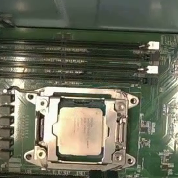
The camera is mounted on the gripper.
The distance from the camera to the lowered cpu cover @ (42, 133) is 236 millimetres.
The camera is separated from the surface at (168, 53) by 237 millimetres.
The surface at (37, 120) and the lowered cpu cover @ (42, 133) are 13 millimetres apart.
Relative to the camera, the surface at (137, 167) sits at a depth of 244 millimetres.
